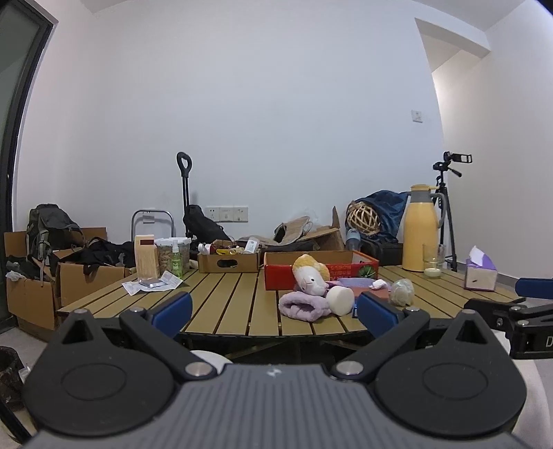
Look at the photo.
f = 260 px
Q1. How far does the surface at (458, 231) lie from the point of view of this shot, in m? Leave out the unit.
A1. 1.87

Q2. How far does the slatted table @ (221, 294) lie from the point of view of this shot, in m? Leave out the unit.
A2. 0.65

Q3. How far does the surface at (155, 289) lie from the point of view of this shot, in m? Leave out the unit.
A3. 0.66

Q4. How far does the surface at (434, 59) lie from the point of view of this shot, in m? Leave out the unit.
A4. 2.17

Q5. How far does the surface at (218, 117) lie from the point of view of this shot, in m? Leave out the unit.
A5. 1.43

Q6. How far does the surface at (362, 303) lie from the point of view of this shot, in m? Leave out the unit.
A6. 0.13

